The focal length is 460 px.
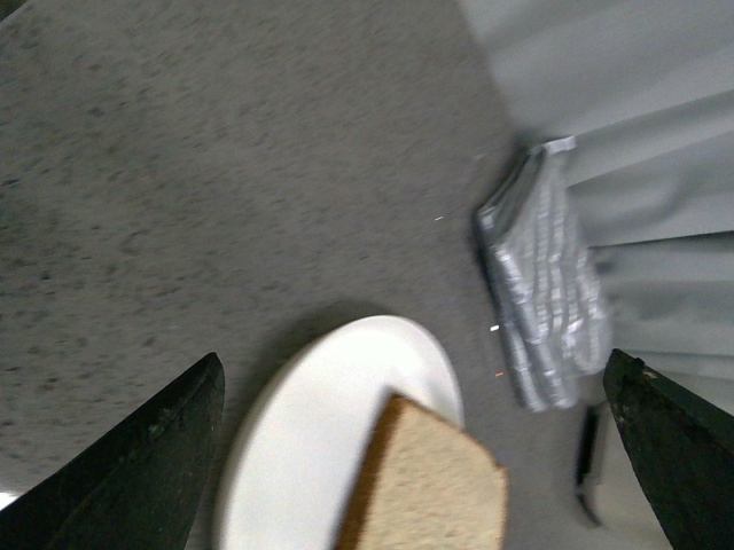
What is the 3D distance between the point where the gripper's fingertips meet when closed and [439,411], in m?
0.222

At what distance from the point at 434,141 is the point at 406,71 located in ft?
0.171

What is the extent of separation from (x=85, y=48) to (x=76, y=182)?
4.9 centimetres

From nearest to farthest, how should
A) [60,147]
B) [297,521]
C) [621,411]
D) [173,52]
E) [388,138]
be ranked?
[621,411] → [60,147] → [173,52] → [297,521] → [388,138]

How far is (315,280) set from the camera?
0.240m

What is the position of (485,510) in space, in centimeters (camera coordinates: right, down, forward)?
(8.1, 15.6, 30.9)

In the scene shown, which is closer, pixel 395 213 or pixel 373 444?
pixel 373 444

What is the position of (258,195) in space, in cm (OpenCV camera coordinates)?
(-5.1, -4.0, 21.4)

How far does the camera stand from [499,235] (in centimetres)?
34.8

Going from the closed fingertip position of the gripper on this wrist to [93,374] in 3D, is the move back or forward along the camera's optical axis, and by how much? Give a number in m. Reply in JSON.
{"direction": "forward", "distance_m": 0.057}

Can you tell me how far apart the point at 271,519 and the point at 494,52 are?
0.386m

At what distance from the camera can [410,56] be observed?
31.5 cm

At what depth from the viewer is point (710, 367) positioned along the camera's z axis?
60.2cm

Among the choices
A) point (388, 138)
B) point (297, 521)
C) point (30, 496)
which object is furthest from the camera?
point (388, 138)

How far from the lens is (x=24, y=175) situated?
5.76 inches

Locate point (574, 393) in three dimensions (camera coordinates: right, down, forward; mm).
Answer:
(207, 112, 454)

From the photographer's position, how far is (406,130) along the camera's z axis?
0.309m

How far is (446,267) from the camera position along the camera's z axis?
34.1 cm

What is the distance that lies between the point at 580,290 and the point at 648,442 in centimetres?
41.4

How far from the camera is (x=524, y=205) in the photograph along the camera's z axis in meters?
0.366

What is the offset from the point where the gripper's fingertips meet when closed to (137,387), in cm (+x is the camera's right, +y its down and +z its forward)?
(-9.6, 2.1, 6.7)

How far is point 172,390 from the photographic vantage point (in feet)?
0.272

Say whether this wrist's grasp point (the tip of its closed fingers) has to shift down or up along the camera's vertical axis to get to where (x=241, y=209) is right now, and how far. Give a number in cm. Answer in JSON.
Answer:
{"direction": "up", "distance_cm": 5.1}

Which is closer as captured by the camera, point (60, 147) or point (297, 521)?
point (60, 147)

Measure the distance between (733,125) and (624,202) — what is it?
0.112 metres

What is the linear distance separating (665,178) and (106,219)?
468 millimetres

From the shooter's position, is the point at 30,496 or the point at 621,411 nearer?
the point at 30,496
